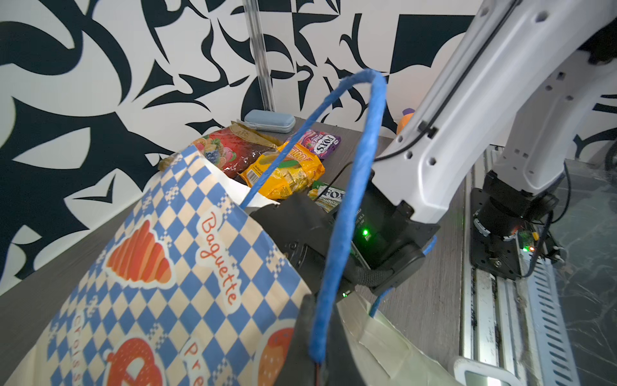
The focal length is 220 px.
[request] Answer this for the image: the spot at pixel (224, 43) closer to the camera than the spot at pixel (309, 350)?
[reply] no
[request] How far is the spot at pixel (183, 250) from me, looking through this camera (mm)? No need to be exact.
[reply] ~142 mm
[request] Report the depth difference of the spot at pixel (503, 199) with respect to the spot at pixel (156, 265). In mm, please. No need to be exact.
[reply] ~209 mm
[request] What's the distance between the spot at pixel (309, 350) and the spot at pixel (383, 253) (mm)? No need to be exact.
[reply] ~124 mm
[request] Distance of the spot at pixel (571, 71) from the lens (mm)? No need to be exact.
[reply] ~198 mm
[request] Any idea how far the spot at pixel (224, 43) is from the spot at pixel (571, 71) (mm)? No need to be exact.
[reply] ~775 mm
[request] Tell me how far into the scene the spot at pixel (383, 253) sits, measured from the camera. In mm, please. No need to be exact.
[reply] ~175 mm
